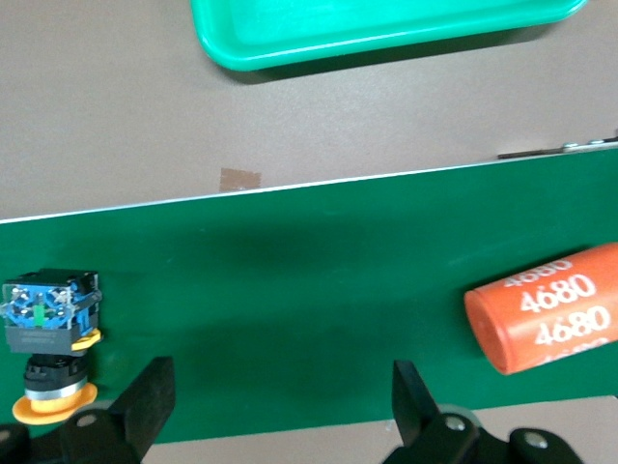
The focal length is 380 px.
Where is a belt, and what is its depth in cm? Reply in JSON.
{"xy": [291, 270], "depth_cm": 21.0}
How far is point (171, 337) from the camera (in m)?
0.216
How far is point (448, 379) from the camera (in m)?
0.220
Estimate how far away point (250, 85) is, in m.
0.262
